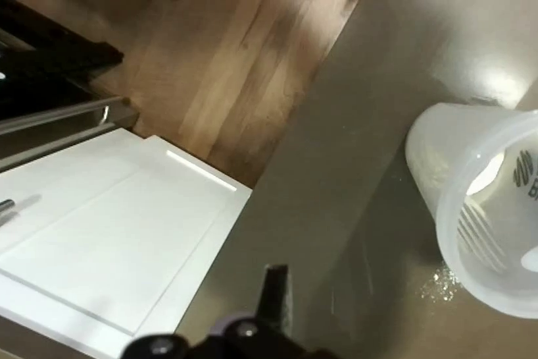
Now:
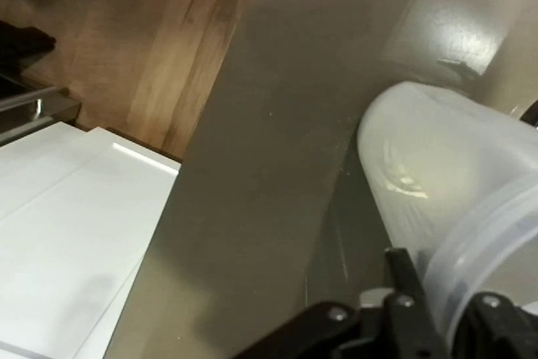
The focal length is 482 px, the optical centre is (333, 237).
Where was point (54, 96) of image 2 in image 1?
[118, 105]
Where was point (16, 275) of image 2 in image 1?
[91, 254]
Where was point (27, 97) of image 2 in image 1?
[98, 103]
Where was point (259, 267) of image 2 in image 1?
[318, 251]
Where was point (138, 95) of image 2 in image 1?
[191, 109]
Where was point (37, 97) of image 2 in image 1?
[106, 104]
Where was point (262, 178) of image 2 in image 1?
[330, 178]
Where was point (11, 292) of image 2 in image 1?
[88, 268]
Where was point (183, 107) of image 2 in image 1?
[231, 122]
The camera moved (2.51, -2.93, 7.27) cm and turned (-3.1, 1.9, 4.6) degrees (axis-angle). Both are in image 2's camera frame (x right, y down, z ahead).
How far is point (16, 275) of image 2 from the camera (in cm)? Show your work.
Match in image 1: (91, 254)
Lens distortion: small
Without the rotation = (91, 254) rotated by (3.1, -1.9, -4.6) degrees = (72, 248)
Disparity in x = 72 - 16 = 56 px
Pixels from centre = 72 - 333 = -261 px
Depth = (focal length * move right - pixels from centre * move ahead) / disparity = (482 * 2.51 - (-261) * 7.27) / 56 = (1209.82 - (-1897.47)) / 56 = 3107.29 / 56 = 55.5 cm
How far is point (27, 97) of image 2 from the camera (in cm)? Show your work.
Match in image 1: (98, 103)
Lens distortion: small
Without the rotation = (98, 103) rotated by (3.1, -1.9, -4.6) degrees = (62, 93)
Disparity in x = 62 - 27 = 35 px
Pixels from centre = 62 - 333 = -271 px
Depth = (focal length * move right - pixels from centre * move ahead) / disparity = (482 * 2.51 - (-271) * 7.27) / 35 = (1209.82 - (-1970.17)) / 35 = 3179.99 / 35 = 90.9 cm
